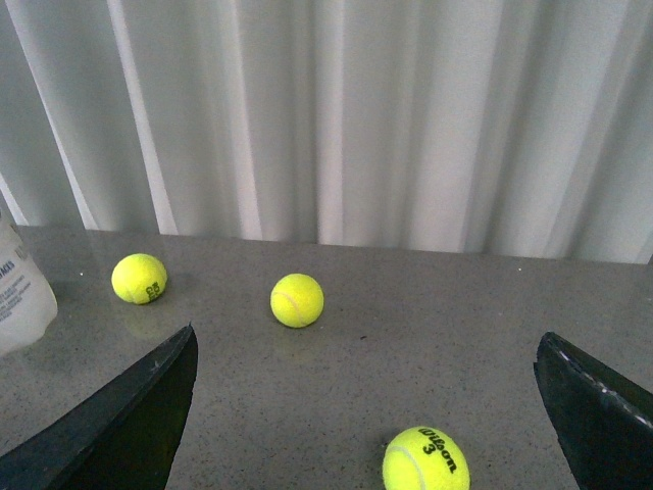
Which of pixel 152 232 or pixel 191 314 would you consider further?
pixel 152 232

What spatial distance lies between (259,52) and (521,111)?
0.395m

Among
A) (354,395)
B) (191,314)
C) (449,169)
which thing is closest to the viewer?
(354,395)

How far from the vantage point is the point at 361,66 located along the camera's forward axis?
1.829ft

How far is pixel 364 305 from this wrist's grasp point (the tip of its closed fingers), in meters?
0.472

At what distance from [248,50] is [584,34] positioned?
1.440 ft

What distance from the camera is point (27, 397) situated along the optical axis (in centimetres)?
42.7

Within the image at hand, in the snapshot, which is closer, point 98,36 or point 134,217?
point 98,36

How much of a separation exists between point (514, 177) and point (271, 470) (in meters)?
0.559

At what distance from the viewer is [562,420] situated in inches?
3.49

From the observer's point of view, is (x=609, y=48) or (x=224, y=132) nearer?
(x=609, y=48)

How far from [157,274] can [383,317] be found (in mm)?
314

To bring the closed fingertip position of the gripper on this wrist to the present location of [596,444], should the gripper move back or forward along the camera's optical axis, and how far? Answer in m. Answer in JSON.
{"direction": "back", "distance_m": 0.021}

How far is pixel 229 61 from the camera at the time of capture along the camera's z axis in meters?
0.566

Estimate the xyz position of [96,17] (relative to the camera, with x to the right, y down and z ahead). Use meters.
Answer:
(-0.322, -0.325, 0.563)

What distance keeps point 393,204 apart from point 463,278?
6.77 inches

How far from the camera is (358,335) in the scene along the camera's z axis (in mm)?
514

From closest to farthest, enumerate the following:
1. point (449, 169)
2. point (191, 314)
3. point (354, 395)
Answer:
point (354, 395), point (191, 314), point (449, 169)

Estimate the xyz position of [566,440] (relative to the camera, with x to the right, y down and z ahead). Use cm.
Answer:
(5.2, 4.2, 8.8)

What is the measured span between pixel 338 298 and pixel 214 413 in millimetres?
234

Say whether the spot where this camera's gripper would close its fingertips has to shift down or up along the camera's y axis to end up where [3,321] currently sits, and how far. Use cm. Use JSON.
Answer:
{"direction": "down", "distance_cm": 3.7}

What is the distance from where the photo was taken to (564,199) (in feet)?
2.080

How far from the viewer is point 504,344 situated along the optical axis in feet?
1.652

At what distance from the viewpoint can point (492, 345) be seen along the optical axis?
1.644 ft

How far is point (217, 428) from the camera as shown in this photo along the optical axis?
15.63 inches

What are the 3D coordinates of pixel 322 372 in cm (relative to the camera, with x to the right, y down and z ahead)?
(-0.5, 13.9, 46.2)

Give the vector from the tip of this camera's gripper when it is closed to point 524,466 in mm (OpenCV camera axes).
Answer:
(172, 174, 265)
